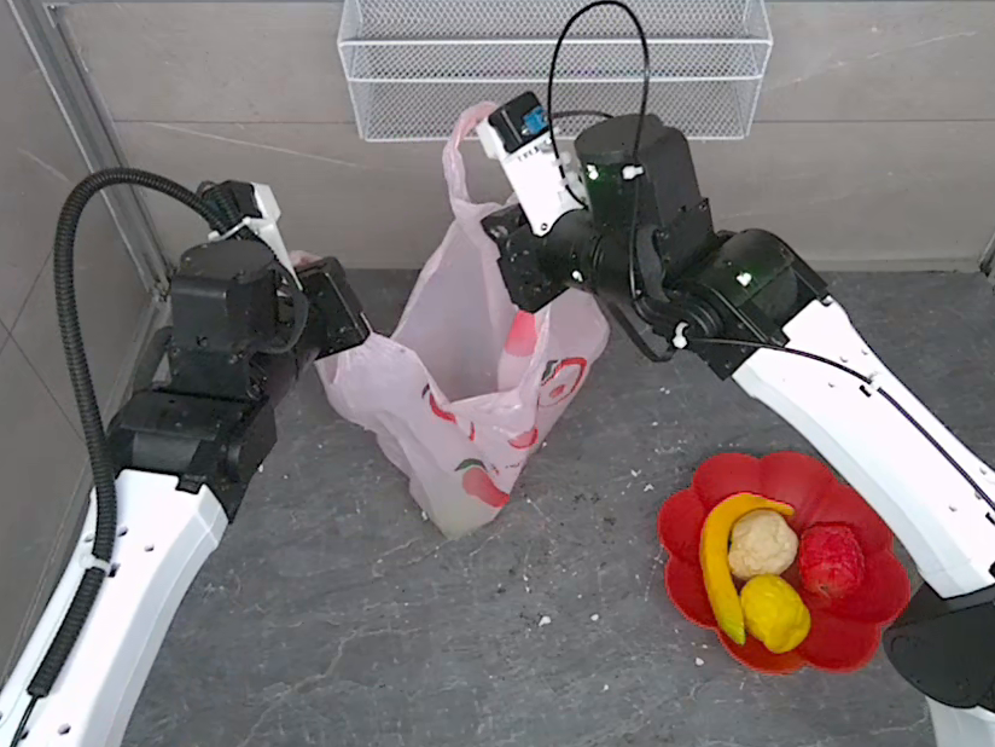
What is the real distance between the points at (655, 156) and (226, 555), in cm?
69.5
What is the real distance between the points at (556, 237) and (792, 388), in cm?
20.4
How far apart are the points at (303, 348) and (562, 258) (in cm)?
19.6
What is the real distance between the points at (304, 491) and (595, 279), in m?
0.56
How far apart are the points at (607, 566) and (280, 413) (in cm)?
43.9
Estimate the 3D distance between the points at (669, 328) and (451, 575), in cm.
51.8
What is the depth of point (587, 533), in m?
0.98
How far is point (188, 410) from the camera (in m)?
0.52
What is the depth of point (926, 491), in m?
0.49
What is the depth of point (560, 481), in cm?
102.1
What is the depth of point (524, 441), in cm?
77.1
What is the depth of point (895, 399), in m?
0.51
